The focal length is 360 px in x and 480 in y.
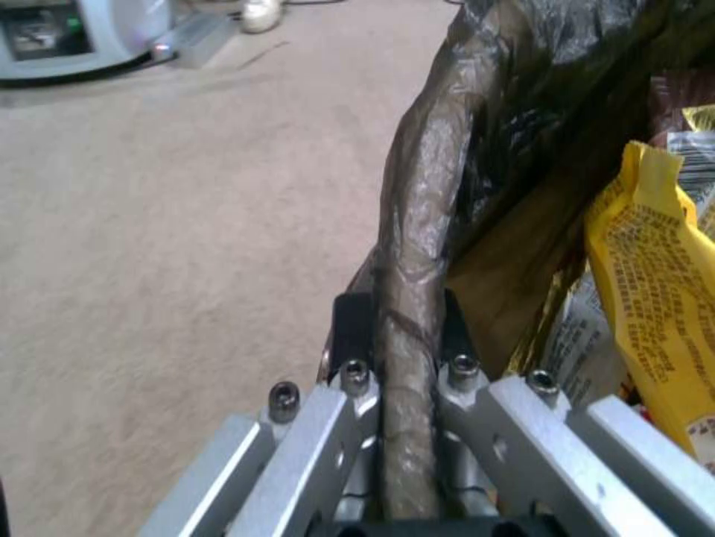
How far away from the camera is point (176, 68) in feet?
2.793
